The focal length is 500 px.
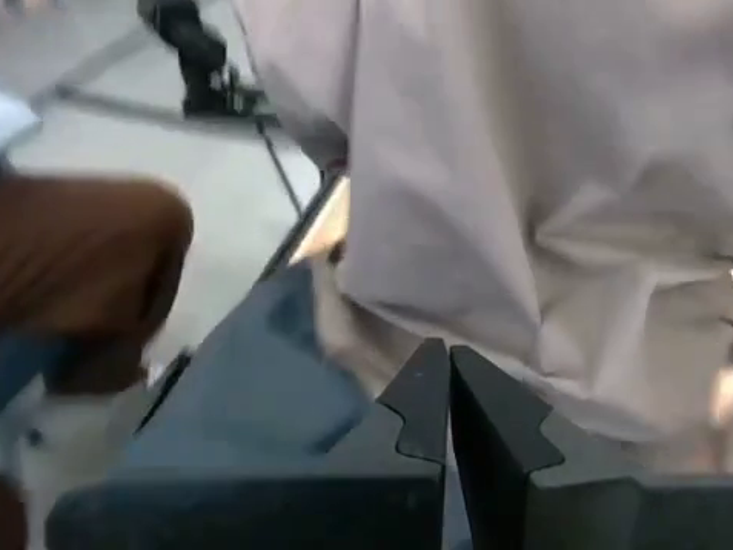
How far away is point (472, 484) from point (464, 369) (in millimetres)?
19

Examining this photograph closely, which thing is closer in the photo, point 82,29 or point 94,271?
point 94,271

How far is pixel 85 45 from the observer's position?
259.0cm

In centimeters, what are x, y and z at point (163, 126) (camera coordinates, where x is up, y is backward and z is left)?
(59.1, -203.5, 80.3)

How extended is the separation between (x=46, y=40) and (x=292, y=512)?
10.916ft

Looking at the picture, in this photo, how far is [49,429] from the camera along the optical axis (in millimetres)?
1158

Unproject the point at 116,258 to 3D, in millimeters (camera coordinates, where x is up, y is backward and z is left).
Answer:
(24, -770, 373)

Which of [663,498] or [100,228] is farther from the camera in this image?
[100,228]

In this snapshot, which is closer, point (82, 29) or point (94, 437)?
point (94, 437)

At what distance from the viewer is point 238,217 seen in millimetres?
1644

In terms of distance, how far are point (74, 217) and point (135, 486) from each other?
2.763ft

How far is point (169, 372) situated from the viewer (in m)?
0.403

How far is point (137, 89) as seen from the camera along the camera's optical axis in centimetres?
224.6

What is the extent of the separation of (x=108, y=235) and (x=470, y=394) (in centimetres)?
79.2

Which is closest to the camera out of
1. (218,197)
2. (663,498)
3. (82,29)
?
(663,498)

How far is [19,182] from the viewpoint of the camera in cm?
78.8

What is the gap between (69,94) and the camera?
226.5 cm

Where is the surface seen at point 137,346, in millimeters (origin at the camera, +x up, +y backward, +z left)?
(-123, -884, 393)

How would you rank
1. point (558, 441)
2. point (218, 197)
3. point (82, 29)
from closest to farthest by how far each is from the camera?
1. point (558, 441)
2. point (218, 197)
3. point (82, 29)

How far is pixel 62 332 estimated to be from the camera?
0.796 meters

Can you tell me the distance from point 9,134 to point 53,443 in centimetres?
73.9

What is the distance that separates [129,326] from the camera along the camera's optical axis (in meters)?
0.828
